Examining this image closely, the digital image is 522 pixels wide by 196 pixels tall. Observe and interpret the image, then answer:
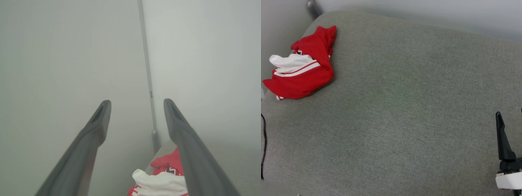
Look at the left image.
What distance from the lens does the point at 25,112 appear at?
347mm

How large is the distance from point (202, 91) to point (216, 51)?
17.0 cm

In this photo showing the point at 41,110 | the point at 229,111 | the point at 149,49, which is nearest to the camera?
the point at 41,110

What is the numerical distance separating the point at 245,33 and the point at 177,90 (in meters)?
0.334

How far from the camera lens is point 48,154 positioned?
1.244 ft

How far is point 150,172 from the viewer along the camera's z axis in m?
0.373

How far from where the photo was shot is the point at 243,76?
0.438 meters

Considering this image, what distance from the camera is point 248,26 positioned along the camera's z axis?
38.5 cm

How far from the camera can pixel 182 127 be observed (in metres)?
0.073

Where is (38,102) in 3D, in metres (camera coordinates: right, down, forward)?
(-0.238, 0.011, 0.362)

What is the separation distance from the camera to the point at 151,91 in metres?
0.707

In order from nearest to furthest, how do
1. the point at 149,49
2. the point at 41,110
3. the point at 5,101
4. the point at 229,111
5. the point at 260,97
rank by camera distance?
1. the point at 5,101
2. the point at 41,110
3. the point at 260,97
4. the point at 229,111
5. the point at 149,49

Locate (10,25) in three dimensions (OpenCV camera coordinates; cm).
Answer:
(-27.4, -16.5, 30.6)

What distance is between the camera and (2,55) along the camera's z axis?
1.004ft

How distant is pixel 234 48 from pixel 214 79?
0.132 meters

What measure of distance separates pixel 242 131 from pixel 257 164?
241mm

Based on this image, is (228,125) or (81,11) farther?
(228,125)

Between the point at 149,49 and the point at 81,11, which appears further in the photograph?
the point at 149,49

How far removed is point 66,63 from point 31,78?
0.092 meters

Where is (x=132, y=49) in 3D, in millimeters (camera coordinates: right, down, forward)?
(7, -206, 564)

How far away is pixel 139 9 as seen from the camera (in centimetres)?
58.7

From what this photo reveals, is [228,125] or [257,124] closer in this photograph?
[257,124]

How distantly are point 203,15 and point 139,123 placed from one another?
0.526m
